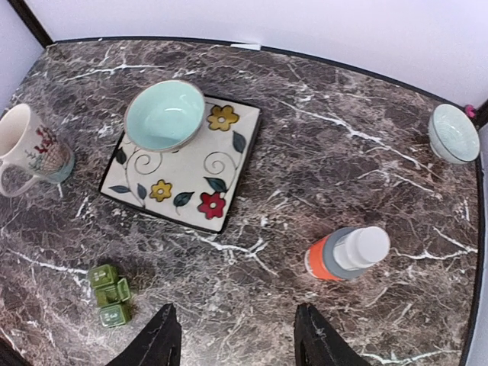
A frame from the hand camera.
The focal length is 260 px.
how far left or right do the fingers have to go to be in line with the flower-patterned square plate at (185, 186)
Use centimeters. Reply in plain English.
7.5 cm to the left, approximately.
How far does the TCP still need to travel forward to reach the level of the flower-patterned square plate in centimeters? Reply in plain English.
About 27.0 cm.
